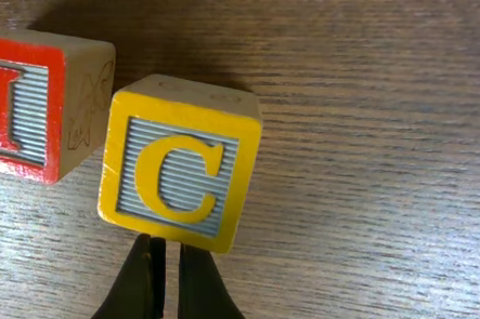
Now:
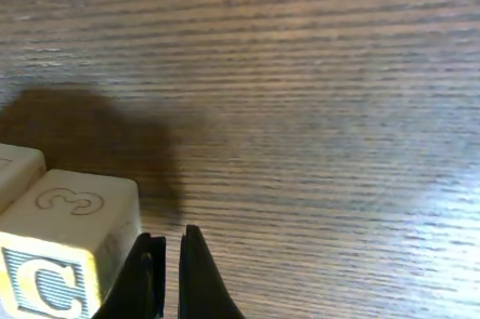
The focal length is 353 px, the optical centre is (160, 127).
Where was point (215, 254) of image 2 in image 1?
[296, 175]
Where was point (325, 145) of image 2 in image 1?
[445, 36]
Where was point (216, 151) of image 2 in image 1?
[320, 44]
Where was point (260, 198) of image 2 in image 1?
[361, 102]
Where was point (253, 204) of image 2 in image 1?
[351, 110]
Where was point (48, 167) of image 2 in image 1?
[116, 65]
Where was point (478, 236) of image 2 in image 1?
out of view
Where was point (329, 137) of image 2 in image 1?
[451, 27]
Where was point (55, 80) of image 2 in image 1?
out of view
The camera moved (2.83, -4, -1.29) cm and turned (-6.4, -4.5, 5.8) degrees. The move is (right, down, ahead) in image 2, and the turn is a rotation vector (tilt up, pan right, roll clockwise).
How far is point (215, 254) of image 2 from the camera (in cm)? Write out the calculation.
Same point in image 1: (296, 175)
Lens distortion: small
Corrected for the turn = (296, 175) rotated by (6.4, 4.5, -5.8) degrees = (330, 121)
Shift in y = 121 - 254 = -133 px
Pixels from centre = 121 - 127 = -6 px
Depth = (focal length · move down - pixels from centre · move ahead) / shift = (353 · (-4) - (-6) · (-1.29)) / (-133) = (-1412 - 7.74) / (-133) = -1419.74 / (-133) = 10.7 cm
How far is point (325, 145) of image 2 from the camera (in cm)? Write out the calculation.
Same point in image 1: (445, 36)
Lens distortion: small
Corrected for the turn = (445, 36) rotated by (6.4, 4.5, -5.8) degrees = (494, -50)
Shift in y = -50 - 145 = -195 px
Pixels from centre = -50 - 127 = -177 px
Depth = (focal length · move down - pixels from centre · move ahead) / shift = (353 · (-4) - (-177) · (-1.29)) / (-195) = (-1412 - 228.33) / (-195) = -1640.33 / (-195) = 8.4 cm
